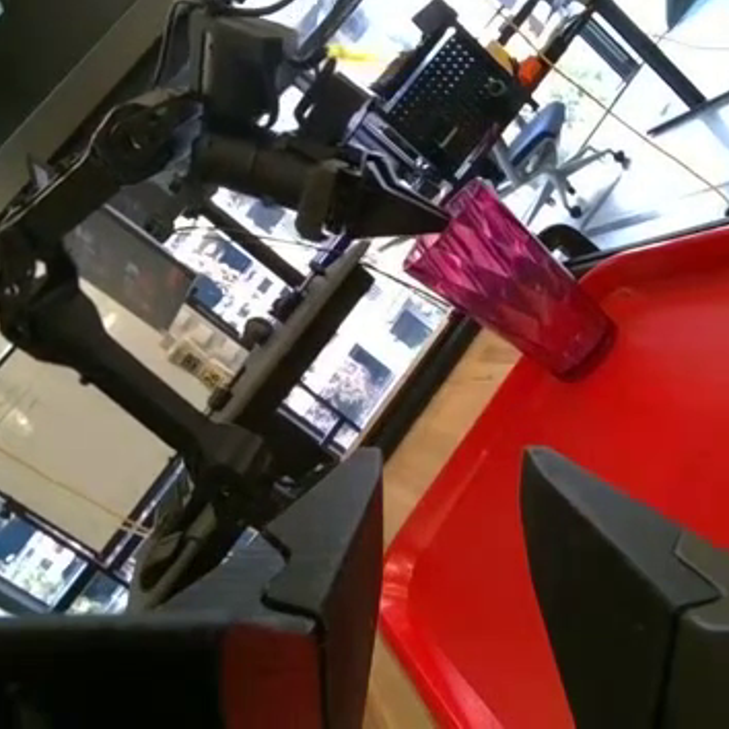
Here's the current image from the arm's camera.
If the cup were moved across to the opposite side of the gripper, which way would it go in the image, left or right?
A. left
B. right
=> A
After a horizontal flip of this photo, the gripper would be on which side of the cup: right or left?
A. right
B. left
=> A
